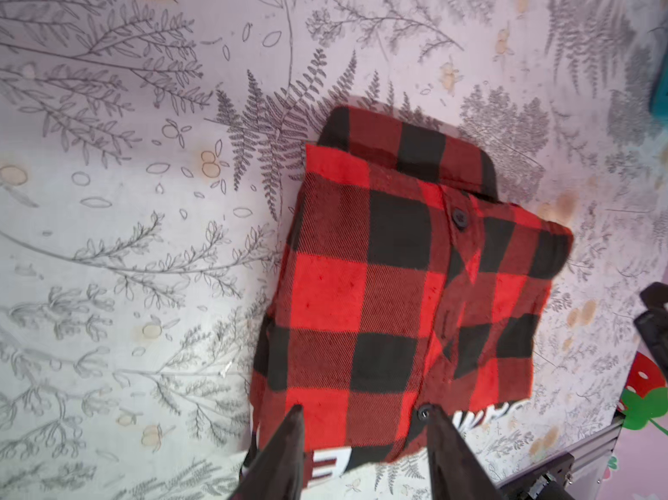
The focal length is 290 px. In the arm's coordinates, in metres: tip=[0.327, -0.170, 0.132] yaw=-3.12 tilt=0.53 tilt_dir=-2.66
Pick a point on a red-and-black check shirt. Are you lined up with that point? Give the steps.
Red-and-black check shirt: at (420, 268)
Going straight down, the gripper lands at: (302, 323)
Error right in the image ≈ 0.070 m
Error up in the image ≈ 0.023 m
Image right, in the arm's axes = (cos(yaw), sin(yaw)) = (cos(-3.12), sin(-3.12)) = (-1.000, -0.022)
Image up, in the arm's axes = (-sin(yaw), cos(yaw)) = (0.022, -1.000)
Move = error right * image right + error up * image up = 0.070 * (-1.000, -0.022) + 0.023 * (0.022, -1.000) = (-0.069, -0.025) m
Target = tip + move = (0.327, -0.170) + (-0.069, -0.025) = (0.258, -0.195) m
Distance to move = sqrt((-0.069)^2 + (-0.025)^2) = 0.073 m
Lined up (within 0.02 m)? 0.073 >= 0.02, so no
